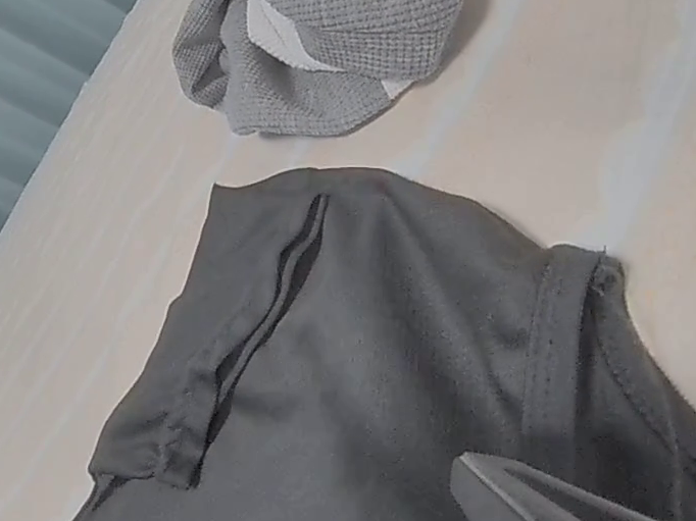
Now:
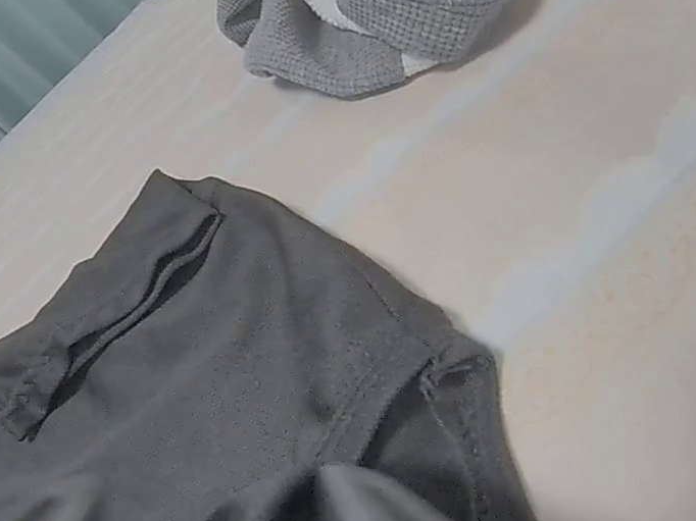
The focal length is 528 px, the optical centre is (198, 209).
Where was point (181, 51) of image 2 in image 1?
[149, 122]
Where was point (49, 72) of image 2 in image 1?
[17, 175]
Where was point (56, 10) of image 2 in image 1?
[8, 115]
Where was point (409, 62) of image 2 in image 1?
[391, 87]
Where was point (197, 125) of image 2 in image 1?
[198, 195]
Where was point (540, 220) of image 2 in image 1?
[565, 202]
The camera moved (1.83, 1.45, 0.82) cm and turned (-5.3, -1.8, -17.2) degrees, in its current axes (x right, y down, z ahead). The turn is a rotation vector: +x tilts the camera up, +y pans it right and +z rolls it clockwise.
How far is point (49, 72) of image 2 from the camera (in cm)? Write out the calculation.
In image 1: (17, 175)
Lens distortion: small
Without the rotation = (17, 175) rotated by (5.3, 1.8, 17.2) degrees = (58, 77)
Parallax in x = 58 - 49 = 9 px, too small to triangulate
Estimated depth ≈ 145.8 cm
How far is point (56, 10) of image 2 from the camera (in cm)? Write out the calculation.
In image 1: (8, 115)
Lens distortion: too large to triangulate
Estimated depth ≈ 136.4 cm
